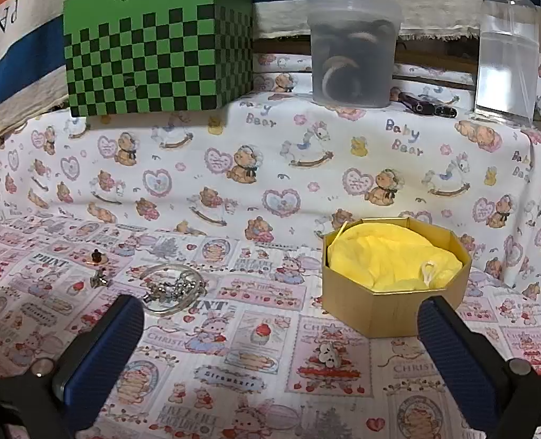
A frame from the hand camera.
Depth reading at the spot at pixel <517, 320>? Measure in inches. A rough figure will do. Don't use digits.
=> Nine inches
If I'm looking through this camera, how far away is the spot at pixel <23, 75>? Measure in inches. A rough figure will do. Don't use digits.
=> Twelve inches
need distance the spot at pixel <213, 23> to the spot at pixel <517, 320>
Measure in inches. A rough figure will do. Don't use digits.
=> Fourteen inches
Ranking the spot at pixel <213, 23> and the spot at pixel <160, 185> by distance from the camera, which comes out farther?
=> The spot at pixel <160, 185>
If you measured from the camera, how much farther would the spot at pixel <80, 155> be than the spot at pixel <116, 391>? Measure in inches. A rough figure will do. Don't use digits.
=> Six inches
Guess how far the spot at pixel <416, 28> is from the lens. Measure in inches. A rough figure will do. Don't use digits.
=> Eleven inches
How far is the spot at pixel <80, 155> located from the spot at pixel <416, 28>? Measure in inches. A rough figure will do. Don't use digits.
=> Sixteen inches
